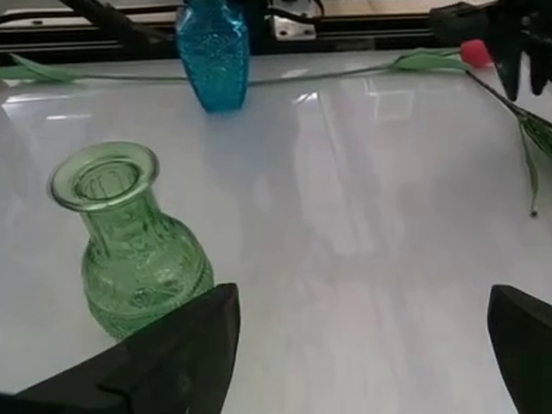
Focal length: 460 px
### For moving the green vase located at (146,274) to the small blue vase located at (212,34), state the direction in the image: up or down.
up

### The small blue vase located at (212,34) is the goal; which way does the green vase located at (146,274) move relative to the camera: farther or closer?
farther

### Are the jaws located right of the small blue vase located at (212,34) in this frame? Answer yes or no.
yes

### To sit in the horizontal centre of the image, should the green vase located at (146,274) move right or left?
right

